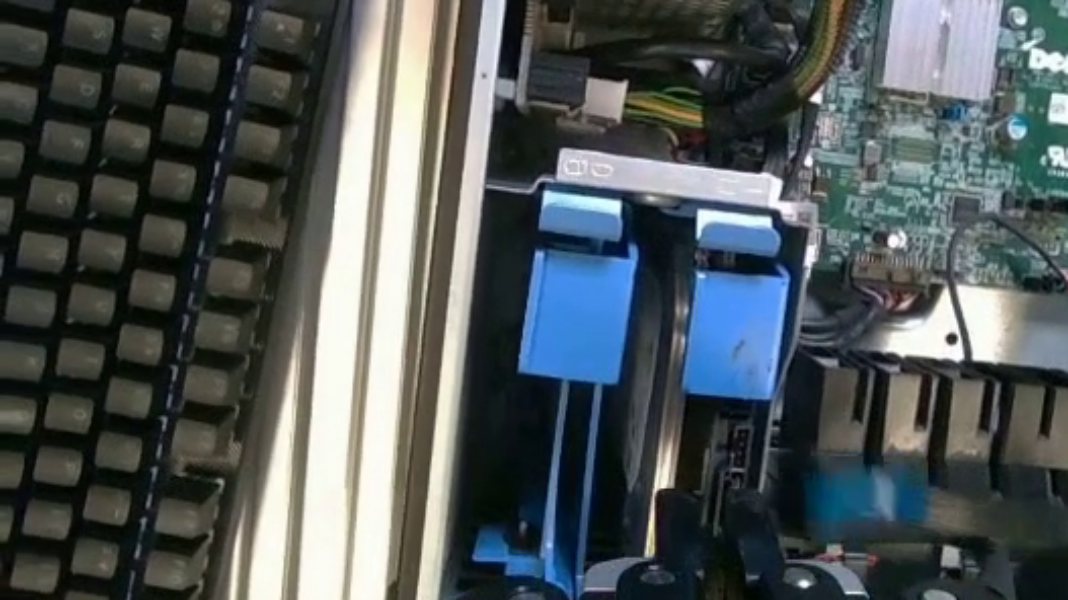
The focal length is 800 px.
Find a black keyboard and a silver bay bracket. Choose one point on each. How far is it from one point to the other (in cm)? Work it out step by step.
Black keyboard: pixel (140, 260), depth ≈ 27.7 cm
Silver bay bracket: pixel (661, 181), depth ≈ 16.5 cm
Offset across the image ≈ 18.2 cm
Depth offset = 27.7 - 16.5 = 11.2 cm
Total distance = √(offset across the image² + depth offset²) = √(18.2² + 11.2²) = 21.4 cm
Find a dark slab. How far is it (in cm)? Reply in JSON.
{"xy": [653, 357], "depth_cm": 19.0}
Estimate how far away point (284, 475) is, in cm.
31.5
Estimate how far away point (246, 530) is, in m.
0.315
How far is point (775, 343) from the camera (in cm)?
17.0
